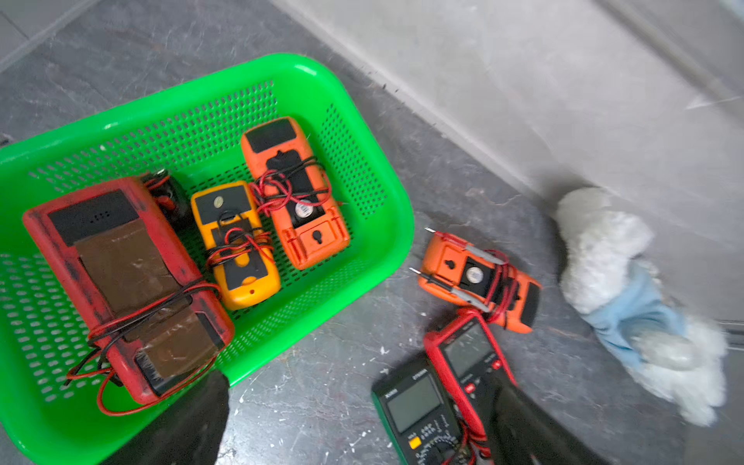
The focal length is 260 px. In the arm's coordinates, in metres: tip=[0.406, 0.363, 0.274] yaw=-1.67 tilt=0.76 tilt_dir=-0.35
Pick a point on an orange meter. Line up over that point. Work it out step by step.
Orange meter: at (290, 188)
Where the gripper would land: (314, 329)
Offset right in the picture ~ -0.039 m
Offset up in the picture ~ 0.149 m
Picture right, in the arm's axes = (cos(yaw), sin(yaw)) = (cos(-1.67), sin(-1.67)) = (-0.099, -0.995)
Picture up, in the arm's axes = (-sin(yaw), cos(yaw)) = (0.995, -0.099)
Move = offset right * picture right + offset up * picture up = -0.039 * (-0.099, -0.995) + 0.149 * (0.995, -0.099) = (0.152, 0.024) m
Target = tip + move = (0.406, 0.363) + (0.152, 0.024) = (0.558, 0.387) m
Distance to move = sqrt(0.152**2 + 0.024**2) = 0.154 m
Lined up already (within 0.02 m)? 0.154 >= 0.02, so no
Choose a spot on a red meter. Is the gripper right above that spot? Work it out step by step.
Red meter: at (463, 351)
Where the gripper would land: (314, 329)
Offset right in the picture ~ 0.183 m
Offset up in the picture ~ -0.023 m
Picture right, in the arm's axes = (cos(yaw), sin(yaw)) = (cos(-1.67), sin(-1.67)) = (-0.099, -0.995)
Picture up, in the arm's axes = (-sin(yaw), cos(yaw)) = (0.995, -0.099)
Move = offset right * picture right + offset up * picture up = 0.183 * (-0.099, -0.995) + (-0.023) * (0.995, -0.099) = (-0.041, -0.180) m
Target = tip + move = (0.406, 0.363) + (-0.041, -0.180) = (0.365, 0.183) m
Distance to move = sqrt((-0.041)**2 + (-0.180)**2) = 0.185 m
Lined up (within 0.02 m)? 0.185 >= 0.02, so no
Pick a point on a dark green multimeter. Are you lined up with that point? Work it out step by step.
Dark green multimeter: at (409, 396)
Where the gripper would land: (314, 329)
Offset right in the picture ~ 0.119 m
Offset up in the picture ~ -0.073 m
Picture right, in the arm's axes = (cos(yaw), sin(yaw)) = (cos(-1.67), sin(-1.67)) = (-0.099, -0.995)
Picture up, in the arm's axes = (-sin(yaw), cos(yaw)) = (0.995, -0.099)
Move = offset right * picture right + offset up * picture up = 0.119 * (-0.099, -0.995) + (-0.073) * (0.995, -0.099) = (-0.084, -0.111) m
Target = tip + move = (0.406, 0.363) + (-0.084, -0.111) = (0.322, 0.252) m
Distance to move = sqrt((-0.084)**2 + (-0.111)**2) = 0.139 m
Lined up (within 0.02 m)? 0.139 >= 0.02, so no
